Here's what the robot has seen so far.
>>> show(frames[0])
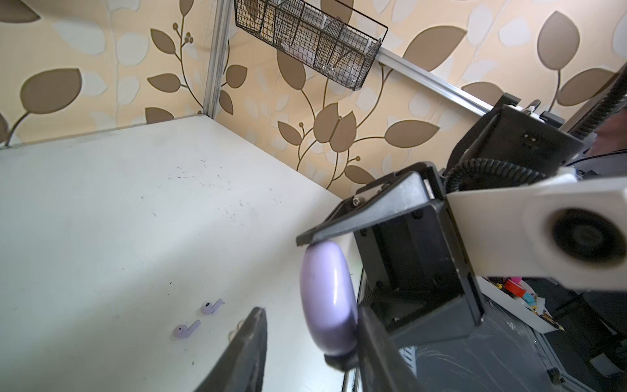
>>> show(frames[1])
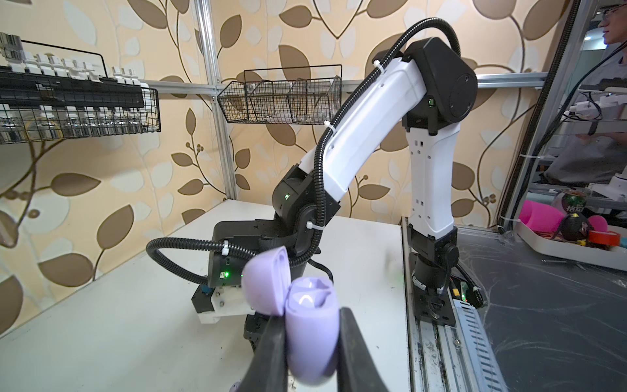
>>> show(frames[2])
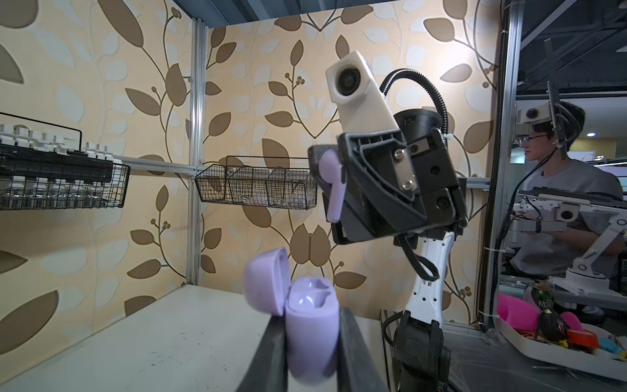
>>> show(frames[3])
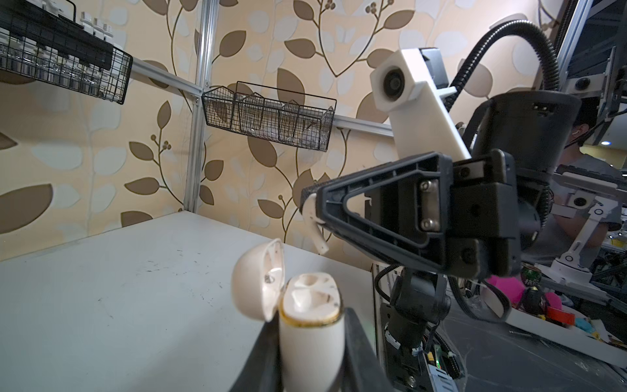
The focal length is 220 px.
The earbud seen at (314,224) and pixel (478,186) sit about 0.092 m from each other.
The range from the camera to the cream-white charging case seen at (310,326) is 0.065 m.
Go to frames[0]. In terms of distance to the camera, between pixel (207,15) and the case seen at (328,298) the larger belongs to pixel (207,15).
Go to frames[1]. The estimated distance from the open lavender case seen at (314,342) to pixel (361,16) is 0.776 m.
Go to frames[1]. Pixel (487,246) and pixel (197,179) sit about 0.966 m from each other.
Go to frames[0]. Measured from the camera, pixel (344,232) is 0.113 m away.
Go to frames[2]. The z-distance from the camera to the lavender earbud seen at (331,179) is 0.110 m.
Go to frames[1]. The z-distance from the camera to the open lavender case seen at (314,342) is 0.070 m.
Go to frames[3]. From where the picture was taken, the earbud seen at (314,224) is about 0.118 m away.
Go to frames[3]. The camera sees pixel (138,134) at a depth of 0.627 m.
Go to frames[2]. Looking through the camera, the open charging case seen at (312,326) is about 0.072 m away.
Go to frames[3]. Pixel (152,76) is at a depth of 0.613 m.
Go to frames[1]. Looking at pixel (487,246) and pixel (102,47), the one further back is pixel (487,246).
